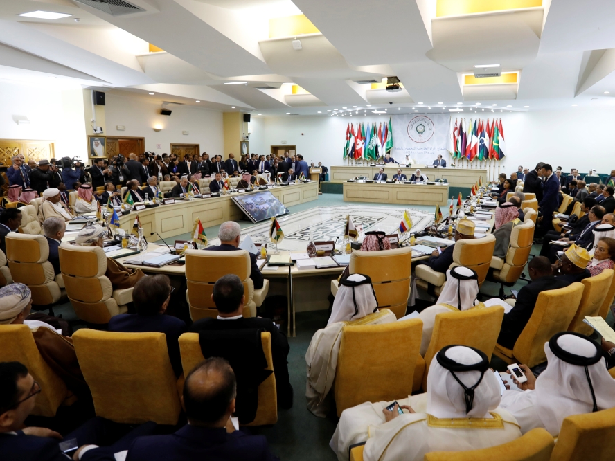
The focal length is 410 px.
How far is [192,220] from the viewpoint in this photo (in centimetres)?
864

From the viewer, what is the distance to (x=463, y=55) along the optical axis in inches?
291

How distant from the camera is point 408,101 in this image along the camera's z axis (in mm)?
14352

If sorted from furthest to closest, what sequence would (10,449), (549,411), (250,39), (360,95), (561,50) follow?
1. (360,95)
2. (250,39)
3. (561,50)
4. (549,411)
5. (10,449)

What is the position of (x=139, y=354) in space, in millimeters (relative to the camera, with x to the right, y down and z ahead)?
(-808, 599, 1996)

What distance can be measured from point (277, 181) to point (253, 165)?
4121 mm

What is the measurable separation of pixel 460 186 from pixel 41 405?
49.8 ft

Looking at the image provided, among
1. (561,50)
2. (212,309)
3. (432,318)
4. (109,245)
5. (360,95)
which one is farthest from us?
(360,95)

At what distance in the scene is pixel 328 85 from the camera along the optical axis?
12.2m

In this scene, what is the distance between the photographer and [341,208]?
12323 millimetres

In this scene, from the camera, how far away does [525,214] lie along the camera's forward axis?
18.6 ft

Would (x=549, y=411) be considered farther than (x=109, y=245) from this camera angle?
No

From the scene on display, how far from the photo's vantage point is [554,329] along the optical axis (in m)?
2.66

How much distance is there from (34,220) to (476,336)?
6026 millimetres

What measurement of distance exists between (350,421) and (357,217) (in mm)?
9268

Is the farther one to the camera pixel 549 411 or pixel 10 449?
pixel 549 411

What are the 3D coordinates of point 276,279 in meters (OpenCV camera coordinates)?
(-0.32, 0.51, 4.24)

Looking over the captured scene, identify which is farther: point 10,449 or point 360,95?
point 360,95

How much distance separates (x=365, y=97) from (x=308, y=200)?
417cm

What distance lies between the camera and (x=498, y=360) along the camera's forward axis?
10.6 ft

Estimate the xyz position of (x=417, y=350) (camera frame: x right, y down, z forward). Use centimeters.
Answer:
(59, 65, 218)

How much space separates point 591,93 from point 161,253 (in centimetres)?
1231

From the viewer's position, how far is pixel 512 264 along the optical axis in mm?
4559
